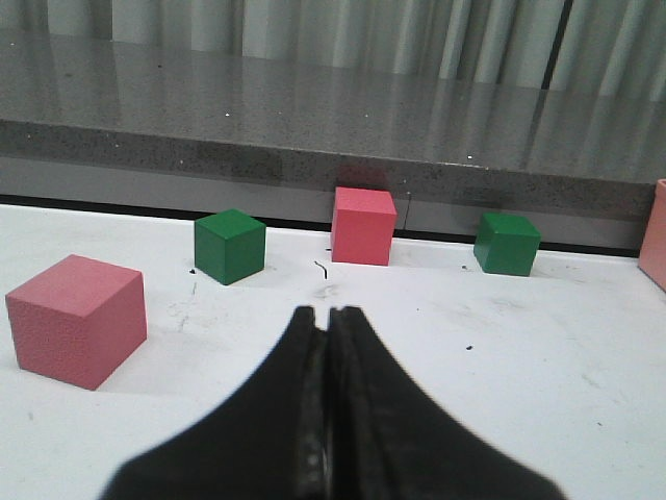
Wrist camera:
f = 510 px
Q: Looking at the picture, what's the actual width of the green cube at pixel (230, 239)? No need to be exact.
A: around 6 cm
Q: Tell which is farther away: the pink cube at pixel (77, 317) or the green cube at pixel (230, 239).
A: the green cube
